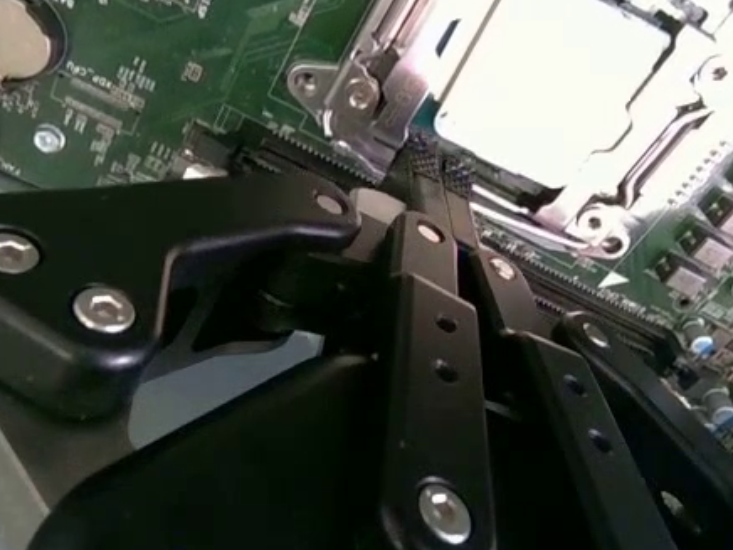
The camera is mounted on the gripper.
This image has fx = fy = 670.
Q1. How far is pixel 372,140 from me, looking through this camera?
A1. 16.4 cm.

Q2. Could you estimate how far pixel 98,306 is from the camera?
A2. 7.2 cm.

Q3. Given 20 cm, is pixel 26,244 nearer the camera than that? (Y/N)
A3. Y.

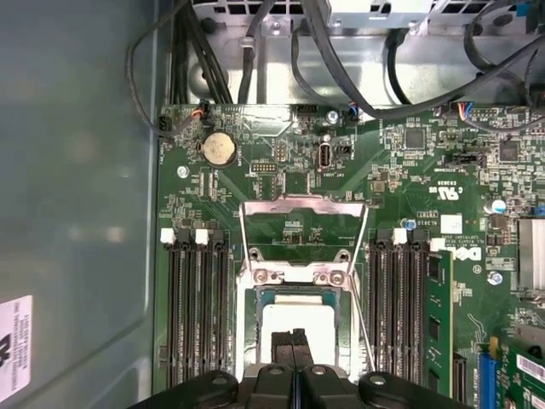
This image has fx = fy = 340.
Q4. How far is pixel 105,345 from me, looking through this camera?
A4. 16.0 cm.

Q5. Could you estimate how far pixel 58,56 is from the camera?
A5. 12.6 cm.

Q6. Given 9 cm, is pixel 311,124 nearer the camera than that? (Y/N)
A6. N.

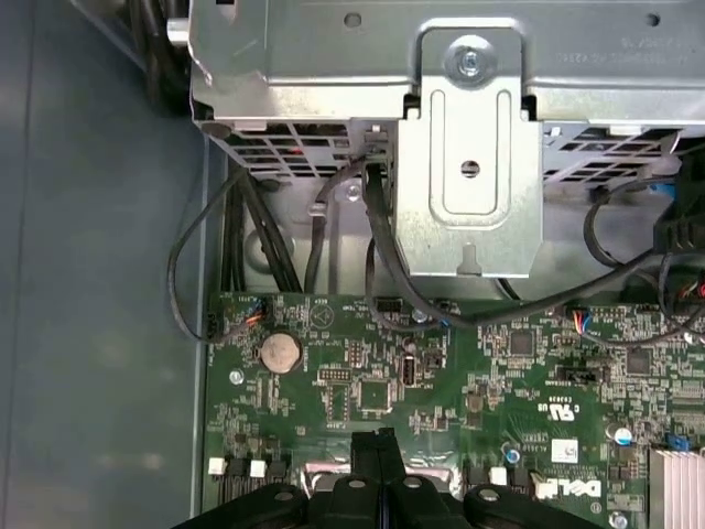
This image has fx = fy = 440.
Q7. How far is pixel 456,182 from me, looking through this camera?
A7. 14.5 cm.

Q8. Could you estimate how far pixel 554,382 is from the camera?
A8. 22.0 cm.

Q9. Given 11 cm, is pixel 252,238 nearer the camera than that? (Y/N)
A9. N.

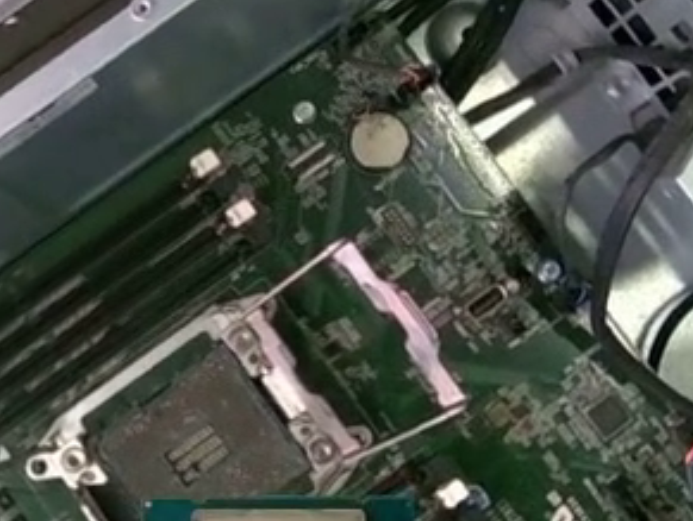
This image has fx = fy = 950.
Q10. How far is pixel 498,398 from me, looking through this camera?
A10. 33.3 cm.

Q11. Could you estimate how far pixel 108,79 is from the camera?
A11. 22.4 cm.

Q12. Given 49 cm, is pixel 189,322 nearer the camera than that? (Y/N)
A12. Y.

